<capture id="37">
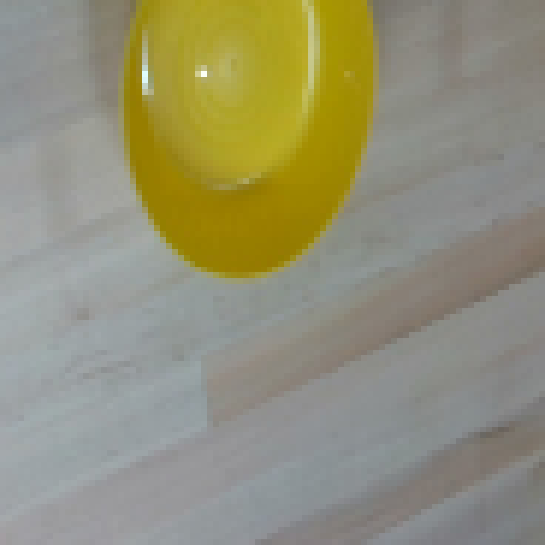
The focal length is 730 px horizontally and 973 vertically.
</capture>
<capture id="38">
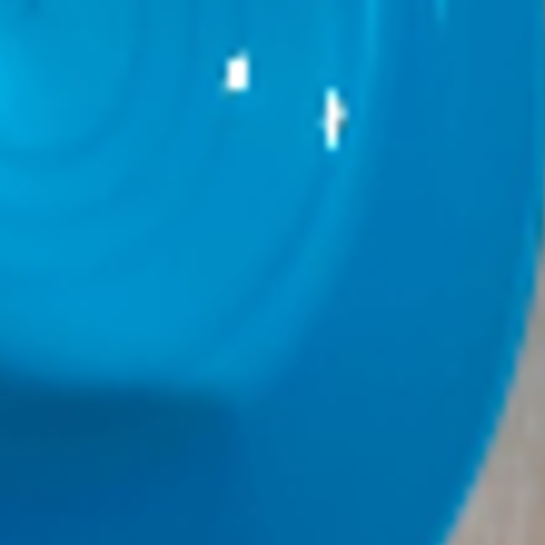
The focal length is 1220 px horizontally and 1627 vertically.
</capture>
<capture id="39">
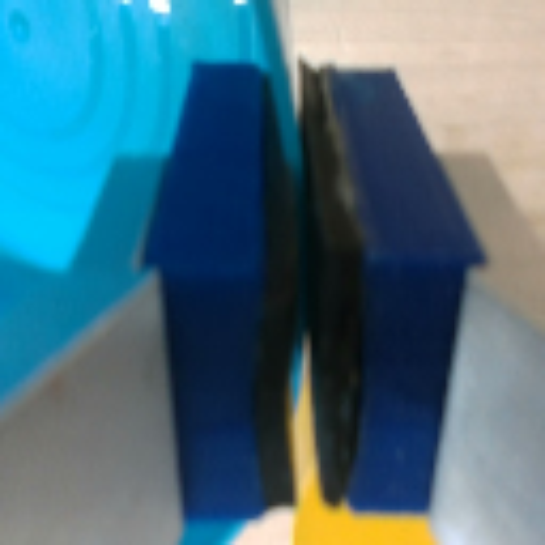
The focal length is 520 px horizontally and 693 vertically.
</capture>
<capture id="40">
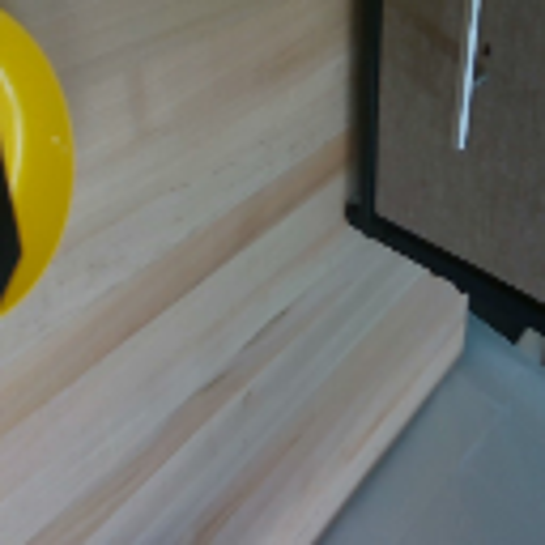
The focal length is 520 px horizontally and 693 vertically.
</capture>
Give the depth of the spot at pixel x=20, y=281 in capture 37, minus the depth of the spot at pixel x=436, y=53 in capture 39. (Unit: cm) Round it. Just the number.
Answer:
18
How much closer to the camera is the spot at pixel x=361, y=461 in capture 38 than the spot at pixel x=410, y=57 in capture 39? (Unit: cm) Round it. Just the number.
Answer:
3
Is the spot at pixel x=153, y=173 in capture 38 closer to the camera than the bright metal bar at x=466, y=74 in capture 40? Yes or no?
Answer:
Yes.
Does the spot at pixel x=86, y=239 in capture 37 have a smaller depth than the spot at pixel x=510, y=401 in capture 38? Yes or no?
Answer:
No.
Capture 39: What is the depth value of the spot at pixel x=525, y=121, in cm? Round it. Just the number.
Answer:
20
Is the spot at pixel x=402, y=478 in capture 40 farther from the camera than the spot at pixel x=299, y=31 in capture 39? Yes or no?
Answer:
Yes.
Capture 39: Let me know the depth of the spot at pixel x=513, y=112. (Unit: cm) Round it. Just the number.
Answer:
19
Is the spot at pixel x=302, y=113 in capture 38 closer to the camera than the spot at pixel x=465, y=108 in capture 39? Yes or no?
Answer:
Yes.
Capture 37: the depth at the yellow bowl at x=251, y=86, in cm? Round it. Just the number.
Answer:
36
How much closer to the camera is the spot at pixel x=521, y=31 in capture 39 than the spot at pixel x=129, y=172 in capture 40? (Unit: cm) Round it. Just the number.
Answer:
19
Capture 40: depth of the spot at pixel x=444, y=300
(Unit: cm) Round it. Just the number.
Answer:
79
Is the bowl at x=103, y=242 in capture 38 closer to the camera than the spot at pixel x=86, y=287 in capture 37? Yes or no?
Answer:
Yes.
